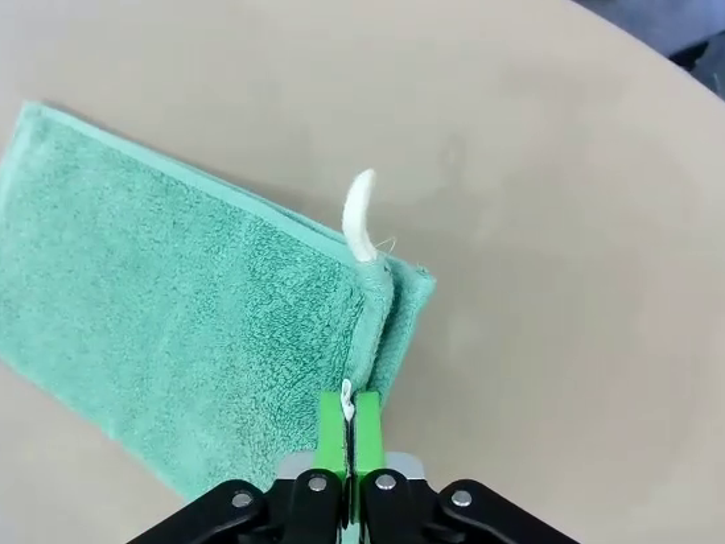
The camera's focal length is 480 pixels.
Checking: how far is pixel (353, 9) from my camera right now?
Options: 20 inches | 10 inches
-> 10 inches
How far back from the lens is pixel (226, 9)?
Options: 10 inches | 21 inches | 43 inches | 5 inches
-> 10 inches
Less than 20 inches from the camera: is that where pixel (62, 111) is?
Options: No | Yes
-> Yes
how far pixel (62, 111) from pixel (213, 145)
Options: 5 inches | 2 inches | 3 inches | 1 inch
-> 5 inches
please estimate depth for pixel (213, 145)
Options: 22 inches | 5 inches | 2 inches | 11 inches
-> 11 inches
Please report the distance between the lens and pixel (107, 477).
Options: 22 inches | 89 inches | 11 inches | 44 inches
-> 11 inches
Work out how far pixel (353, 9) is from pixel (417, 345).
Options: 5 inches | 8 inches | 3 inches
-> 8 inches
